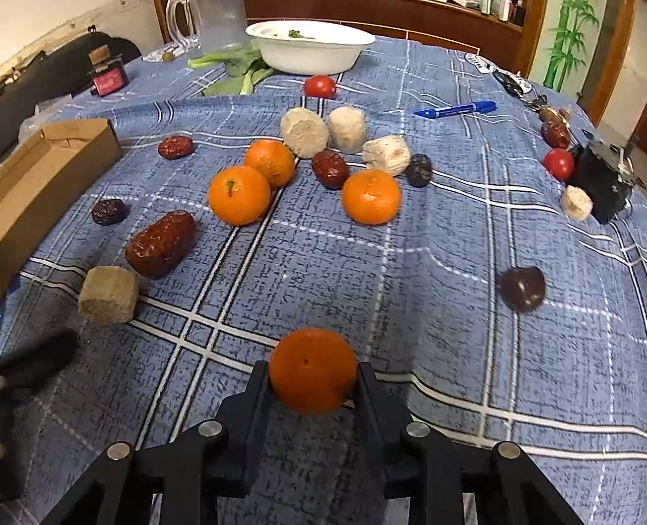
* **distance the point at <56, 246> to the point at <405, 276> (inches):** 9.8
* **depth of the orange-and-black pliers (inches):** no orange-and-black pliers in this image
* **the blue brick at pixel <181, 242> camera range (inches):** not visible
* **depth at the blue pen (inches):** 10.6
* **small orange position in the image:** <312, 368>
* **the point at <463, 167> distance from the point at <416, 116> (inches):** 2.4
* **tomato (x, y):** <318, 87>
